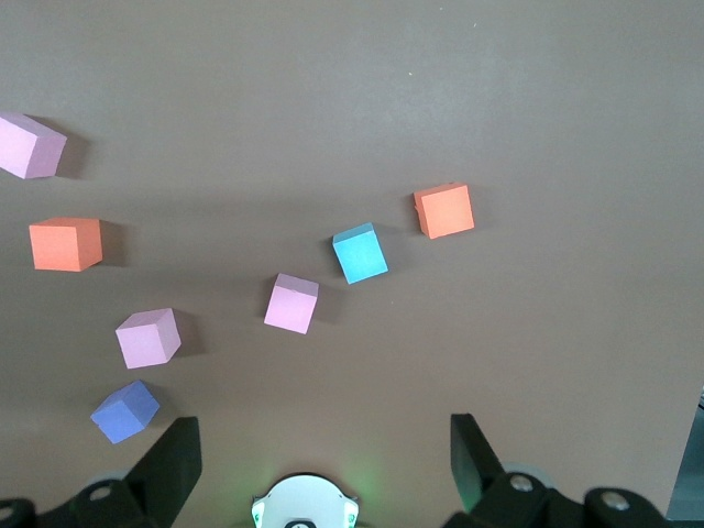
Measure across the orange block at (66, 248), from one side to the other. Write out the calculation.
Physical size ≈ 7.1 cm
Edges: (66, 218), (66, 270)
Size in pixels = 270 - 218 = 52 px
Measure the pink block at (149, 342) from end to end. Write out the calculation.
Physical size ≈ 8.2 cm
Edges: (141, 313), (156, 365)
Size in pixels = sqrt((156 - 141)^2 + (365 - 313)^2) = 54 px
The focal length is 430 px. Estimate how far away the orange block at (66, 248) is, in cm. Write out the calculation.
Distance from the camera = focal length * physical size / size in pixels = 430 * 7.1 / 52 = 58.7 cm
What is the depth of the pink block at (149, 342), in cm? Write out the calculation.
Distance from the camera = focal length * physical size / size in pixels = 430 * 8.2 / 54 = 65.3 cm
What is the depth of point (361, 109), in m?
0.579
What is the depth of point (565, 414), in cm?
72.6
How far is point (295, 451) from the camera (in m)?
0.731
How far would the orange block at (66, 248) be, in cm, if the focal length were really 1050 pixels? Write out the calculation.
Distance from the camera = focal length * physical size / size in pixels = 1050 * 7.1 / 52 = 143.4 cm
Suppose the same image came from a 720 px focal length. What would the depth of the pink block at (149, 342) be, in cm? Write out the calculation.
Distance from the camera = focal length * physical size / size in pixels = 720 * 8.2 / 54 = 109.3 cm
